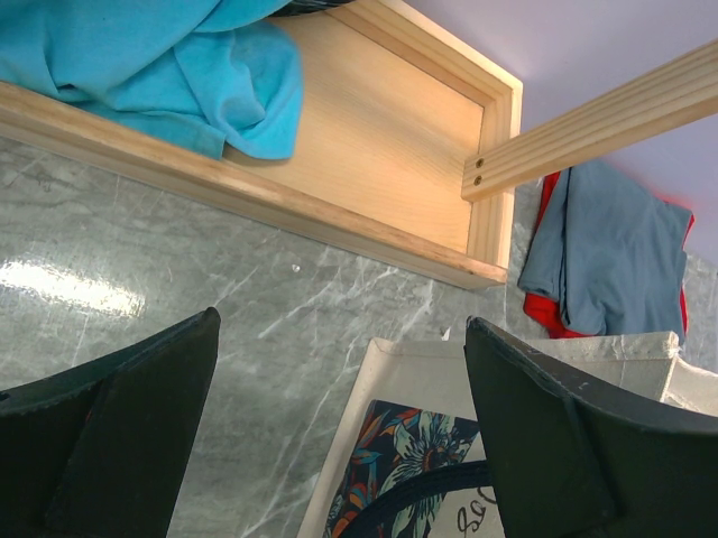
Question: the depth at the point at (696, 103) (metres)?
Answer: Approx. 0.288 metres.

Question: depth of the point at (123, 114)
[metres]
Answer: Approx. 0.310 metres.

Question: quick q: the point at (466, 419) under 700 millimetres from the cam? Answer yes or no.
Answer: Yes.

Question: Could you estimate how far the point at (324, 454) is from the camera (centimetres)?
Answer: Approx. 37.4 centimetres.

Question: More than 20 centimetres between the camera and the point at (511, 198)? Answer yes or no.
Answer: Yes.

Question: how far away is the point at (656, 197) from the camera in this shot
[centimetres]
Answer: Approx. 61.4 centimetres.

